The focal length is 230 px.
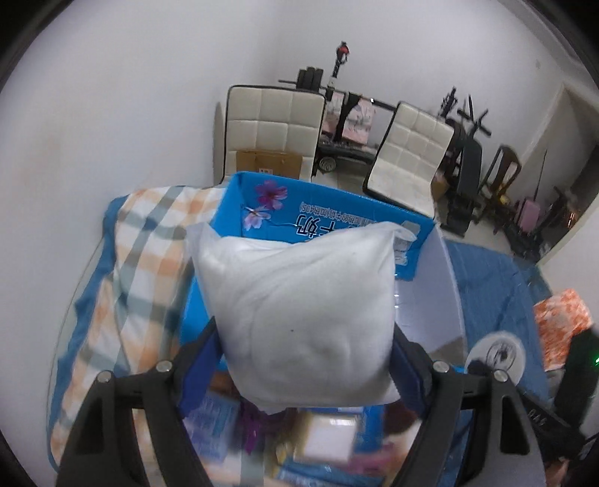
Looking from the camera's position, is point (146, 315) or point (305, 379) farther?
point (146, 315)

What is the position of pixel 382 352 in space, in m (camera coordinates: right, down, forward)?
(0.038, 0.045, 0.096)

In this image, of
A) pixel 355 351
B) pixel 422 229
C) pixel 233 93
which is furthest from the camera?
pixel 233 93

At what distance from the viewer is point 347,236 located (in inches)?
4.75

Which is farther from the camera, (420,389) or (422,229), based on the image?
(422,229)

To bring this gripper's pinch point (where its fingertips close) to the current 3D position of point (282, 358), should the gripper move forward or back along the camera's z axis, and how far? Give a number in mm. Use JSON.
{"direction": "back", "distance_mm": 31}

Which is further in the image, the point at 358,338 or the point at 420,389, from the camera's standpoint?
the point at 358,338

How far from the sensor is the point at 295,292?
4.05 inches

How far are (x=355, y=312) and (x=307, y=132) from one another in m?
0.943

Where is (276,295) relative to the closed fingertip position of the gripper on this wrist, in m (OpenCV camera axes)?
(-0.011, -0.017, -0.027)

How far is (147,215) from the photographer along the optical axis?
341 mm

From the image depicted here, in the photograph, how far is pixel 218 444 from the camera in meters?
0.197

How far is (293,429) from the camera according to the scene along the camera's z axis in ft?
0.746

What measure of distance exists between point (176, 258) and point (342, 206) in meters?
0.269

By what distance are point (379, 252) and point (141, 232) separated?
37.3 cm

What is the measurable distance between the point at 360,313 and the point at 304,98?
3.027ft

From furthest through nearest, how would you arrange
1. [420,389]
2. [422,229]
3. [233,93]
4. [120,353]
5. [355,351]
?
[233,93]
[422,229]
[120,353]
[355,351]
[420,389]

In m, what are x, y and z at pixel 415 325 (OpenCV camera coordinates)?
(0.201, 0.121, 0.354)

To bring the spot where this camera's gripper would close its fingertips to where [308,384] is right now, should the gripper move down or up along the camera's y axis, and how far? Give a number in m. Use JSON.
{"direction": "down", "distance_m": 0.027}

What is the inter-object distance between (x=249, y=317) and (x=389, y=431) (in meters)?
0.298

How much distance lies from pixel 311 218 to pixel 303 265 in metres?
0.252

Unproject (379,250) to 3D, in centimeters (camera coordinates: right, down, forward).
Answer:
(4.1, -0.3, 11.4)

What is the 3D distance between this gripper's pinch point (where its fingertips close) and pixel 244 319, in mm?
38

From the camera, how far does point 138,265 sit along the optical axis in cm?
29.2

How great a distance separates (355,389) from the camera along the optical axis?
0.098 m

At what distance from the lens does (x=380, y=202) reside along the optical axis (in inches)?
13.68

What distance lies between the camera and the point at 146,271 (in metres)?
0.292
